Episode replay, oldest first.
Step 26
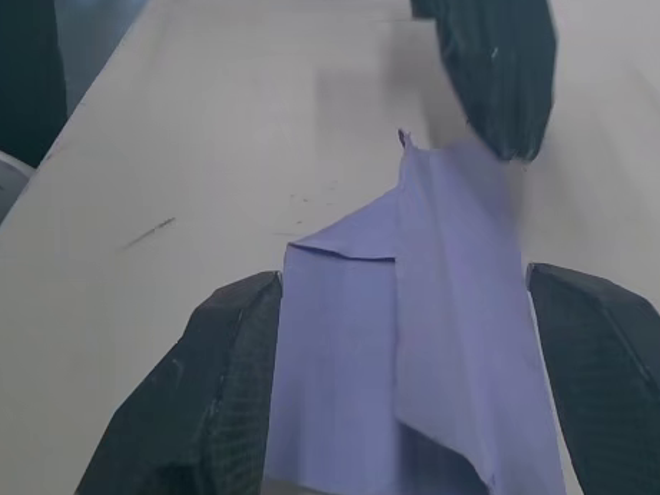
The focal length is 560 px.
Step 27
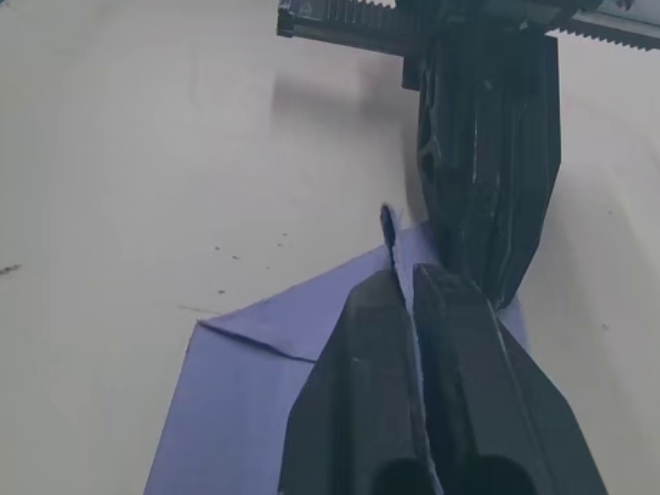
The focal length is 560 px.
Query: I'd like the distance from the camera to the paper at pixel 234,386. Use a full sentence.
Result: The estimated depth of the paper at pixel 234,386 from the camera is 11.0 cm.
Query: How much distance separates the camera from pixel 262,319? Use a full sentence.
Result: The range from the camera to pixel 262,319 is 12.1 cm.
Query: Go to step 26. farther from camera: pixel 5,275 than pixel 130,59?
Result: no
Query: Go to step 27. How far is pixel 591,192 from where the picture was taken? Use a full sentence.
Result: The z-distance from the camera to pixel 591,192 is 18.7 cm.
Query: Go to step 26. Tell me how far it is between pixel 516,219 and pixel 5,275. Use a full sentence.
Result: A string stretched from pixel 516,219 to pixel 5,275 would measure 15.1 cm.
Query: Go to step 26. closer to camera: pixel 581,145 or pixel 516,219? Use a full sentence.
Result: Between pixel 581,145 and pixel 516,219, the one that comes first in depth is pixel 516,219.
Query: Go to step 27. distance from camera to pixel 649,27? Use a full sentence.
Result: The depth of pixel 649,27 is 14.3 cm.
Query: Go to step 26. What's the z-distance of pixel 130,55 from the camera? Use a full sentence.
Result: In camera coordinates, pixel 130,55 has a depth of 21.6 cm.
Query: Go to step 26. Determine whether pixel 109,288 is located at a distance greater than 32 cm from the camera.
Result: no
